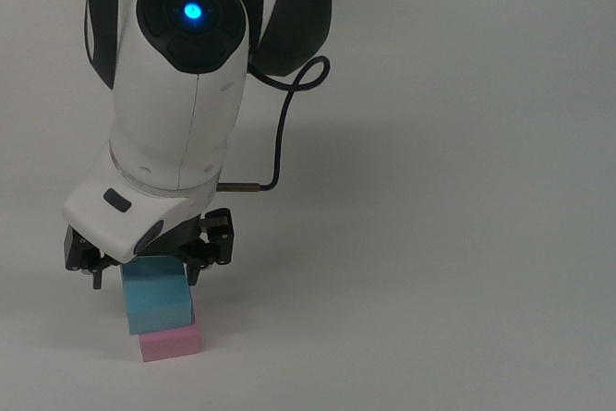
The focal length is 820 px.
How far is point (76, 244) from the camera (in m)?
0.700
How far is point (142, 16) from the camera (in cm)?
49.3
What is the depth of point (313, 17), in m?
0.587
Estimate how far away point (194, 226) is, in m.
0.680
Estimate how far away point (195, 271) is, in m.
0.780
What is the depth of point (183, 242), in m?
0.683
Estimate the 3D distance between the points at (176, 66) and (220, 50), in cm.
2.9
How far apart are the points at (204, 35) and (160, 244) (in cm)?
21.5
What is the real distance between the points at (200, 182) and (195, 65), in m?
0.120
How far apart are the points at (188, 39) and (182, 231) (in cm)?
20.2
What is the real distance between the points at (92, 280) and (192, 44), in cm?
33.3
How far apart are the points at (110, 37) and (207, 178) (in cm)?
11.9
